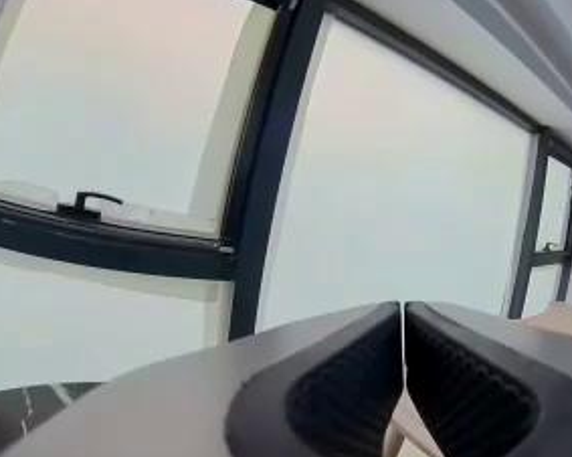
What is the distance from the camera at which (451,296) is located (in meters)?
1.345

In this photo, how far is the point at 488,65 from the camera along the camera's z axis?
911 millimetres

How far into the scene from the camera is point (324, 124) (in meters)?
0.974

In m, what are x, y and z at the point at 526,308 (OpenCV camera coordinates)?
(1.476, 0.616, 1.595)

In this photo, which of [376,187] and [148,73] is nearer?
[148,73]

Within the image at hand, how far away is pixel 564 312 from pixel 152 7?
195.3 cm

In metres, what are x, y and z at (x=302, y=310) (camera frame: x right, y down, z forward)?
(0.048, 0.281, 1.096)

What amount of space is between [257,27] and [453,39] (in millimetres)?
690

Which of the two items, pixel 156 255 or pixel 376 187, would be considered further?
pixel 376 187

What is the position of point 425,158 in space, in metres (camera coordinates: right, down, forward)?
(0.556, -0.274, 1.131)

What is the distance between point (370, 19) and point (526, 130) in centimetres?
121.6

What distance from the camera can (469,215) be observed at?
1.284 m

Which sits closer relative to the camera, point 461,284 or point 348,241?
point 348,241

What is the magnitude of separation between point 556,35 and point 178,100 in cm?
144.6

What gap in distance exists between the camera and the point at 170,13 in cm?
74.6

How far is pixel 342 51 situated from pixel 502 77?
72.7 centimetres

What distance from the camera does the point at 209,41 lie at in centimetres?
79.9

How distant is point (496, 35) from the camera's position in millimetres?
709

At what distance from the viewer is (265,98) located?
0.822 meters

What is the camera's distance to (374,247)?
1.139 meters

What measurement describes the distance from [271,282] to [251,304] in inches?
5.66
